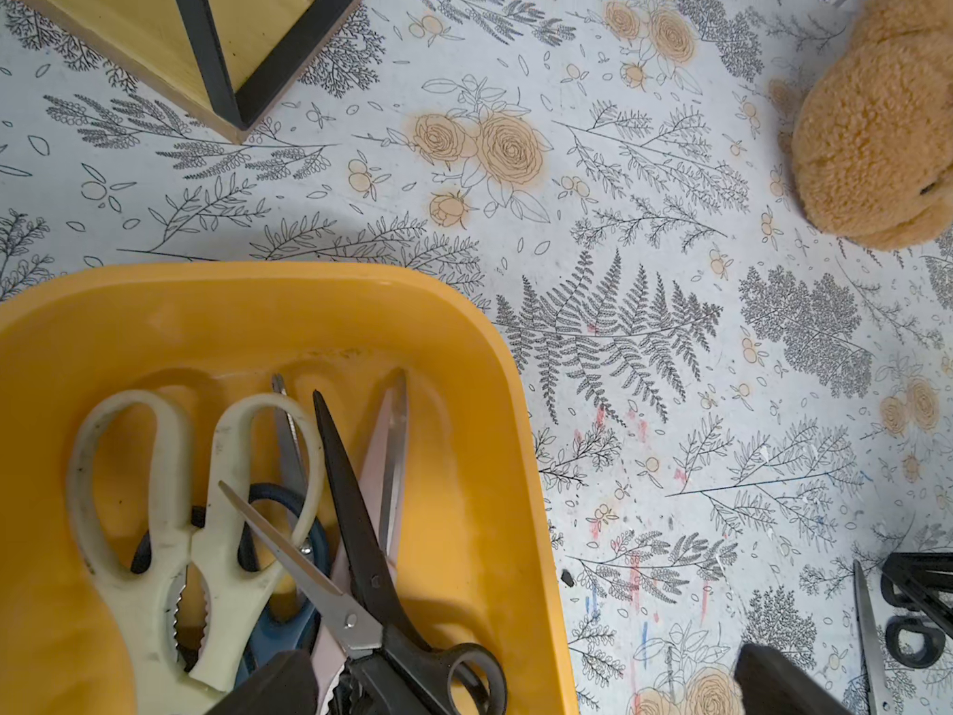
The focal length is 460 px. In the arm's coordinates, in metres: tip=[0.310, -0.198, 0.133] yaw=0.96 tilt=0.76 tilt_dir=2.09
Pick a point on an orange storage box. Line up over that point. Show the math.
Orange storage box: pixel (15, 709)
Going straight down, the gripper lands at: (415, 583)
Error right in the picture: about -0.116 m
Error up in the picture: about -0.020 m
Picture right, in the arm's axes = (cos(yaw), sin(yaw)) = (cos(0.96), sin(0.96)) = (0.574, 0.819)
Picture up, in the arm's axes = (-sin(yaw), cos(yaw)) = (-0.819, 0.574)
Move = error right * picture right + error up * picture up = -0.116 * (0.574, 0.819) + (-0.020) * (-0.819, 0.574) = (-0.050, -0.106) m
New position = tip + move = (0.310, -0.198) + (-0.050, -0.106) = (0.260, -0.304) m
Length of the move = sqrt((-0.050)^2 + (-0.106)^2) = 0.117 m
Already lined up (within 0.02 m)? 0.117 >= 0.02, so no
